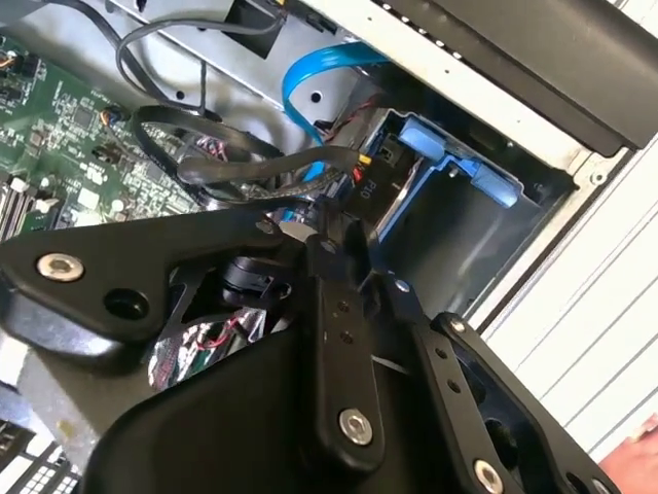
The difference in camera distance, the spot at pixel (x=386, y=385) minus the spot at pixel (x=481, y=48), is -3.5 cm.
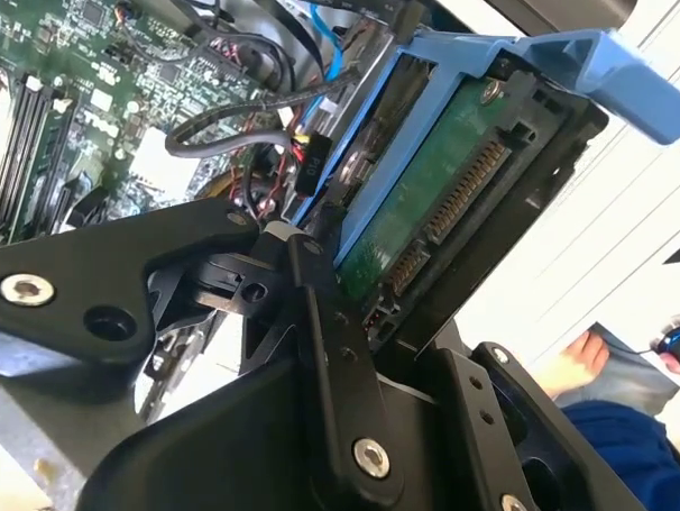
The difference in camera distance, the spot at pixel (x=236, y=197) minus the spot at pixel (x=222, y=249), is 20.8 cm.
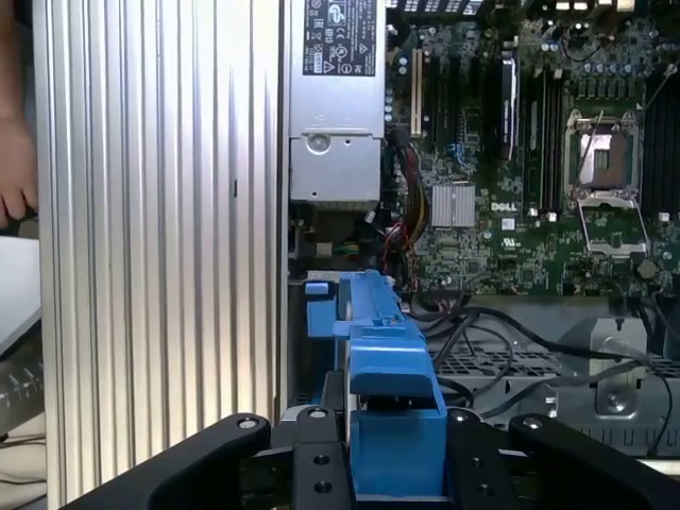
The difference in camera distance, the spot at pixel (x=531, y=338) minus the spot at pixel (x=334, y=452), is 33.6 cm.
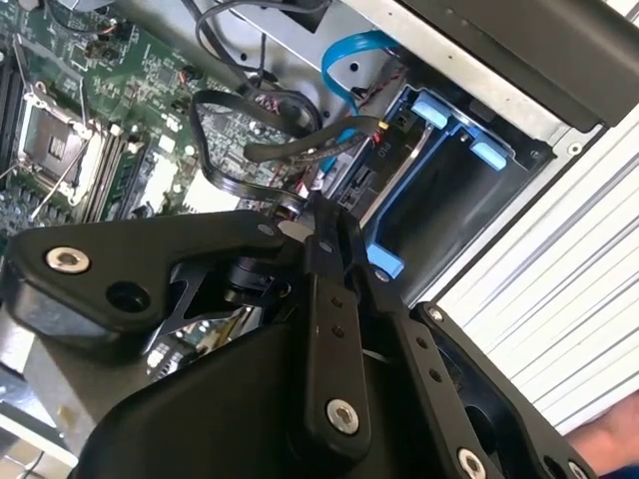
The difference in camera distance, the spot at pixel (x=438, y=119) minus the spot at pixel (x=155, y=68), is -16.1 cm.
